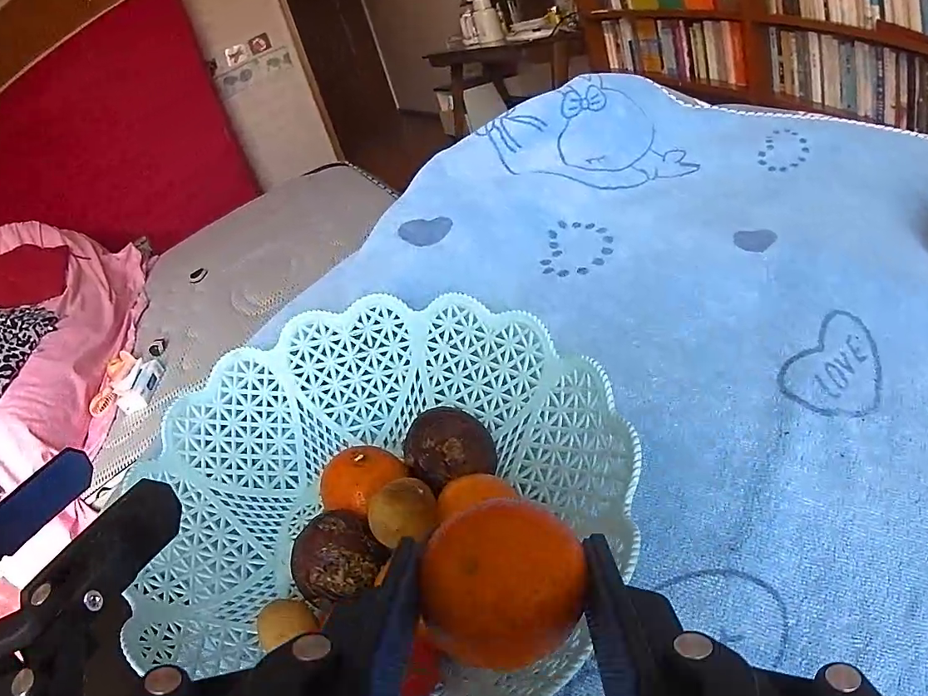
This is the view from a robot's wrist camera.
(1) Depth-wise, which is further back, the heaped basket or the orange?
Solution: The heaped basket
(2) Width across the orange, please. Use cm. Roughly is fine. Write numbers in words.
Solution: Four centimetres
